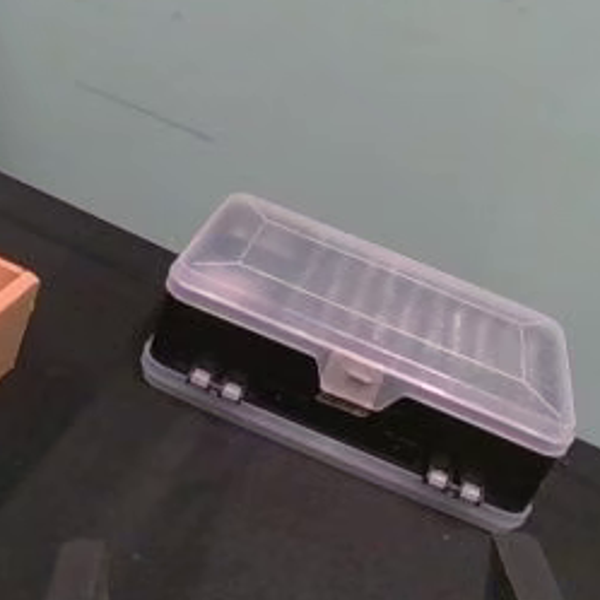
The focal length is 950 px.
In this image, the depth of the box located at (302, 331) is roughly 333 mm.
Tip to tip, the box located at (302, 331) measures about 149 mm.
